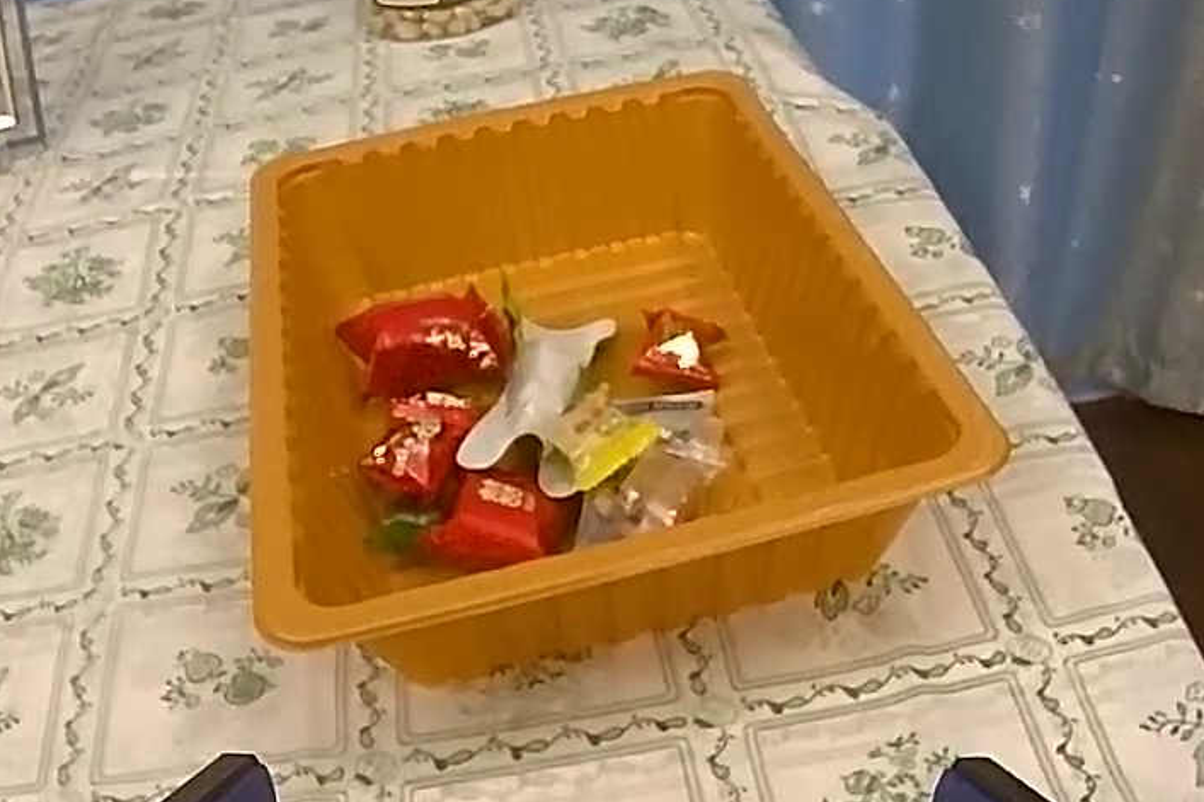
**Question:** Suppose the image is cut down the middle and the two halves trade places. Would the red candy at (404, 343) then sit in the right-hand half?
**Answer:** yes

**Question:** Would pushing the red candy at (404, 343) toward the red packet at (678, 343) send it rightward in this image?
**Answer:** yes

